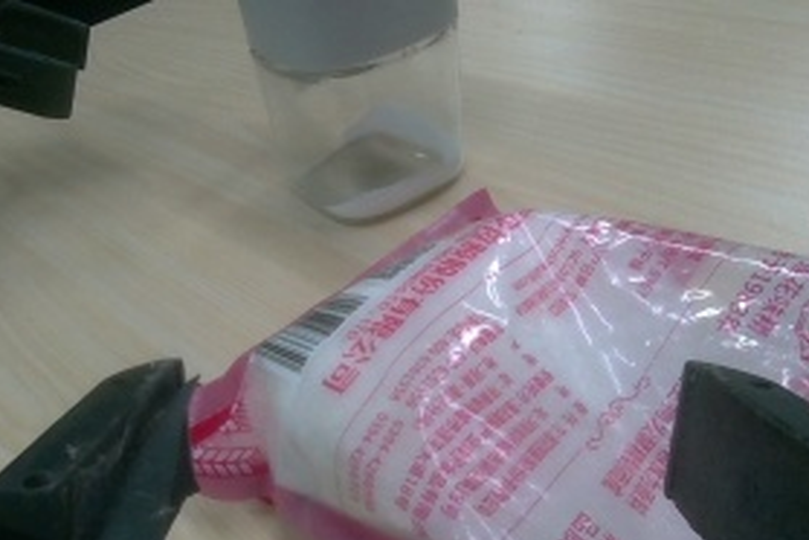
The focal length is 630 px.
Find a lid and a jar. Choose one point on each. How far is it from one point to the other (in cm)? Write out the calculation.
Lid: at (308, 36), depth ≈ 22.5 cm
Jar: at (355, 56), depth ≈ 22.9 cm
Gap in the image plane ≈ 1.7 cm
Depth gap = 22.9 - 22.5 = 0.4 cm
Total distance = sqrt(gap in the image plane^2 + depth gap^2) = sqrt(1.7^2 + 0.4^2) = 1.7 cm
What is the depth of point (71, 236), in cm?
30.6
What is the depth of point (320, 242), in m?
0.269
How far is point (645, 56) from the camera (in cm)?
34.5
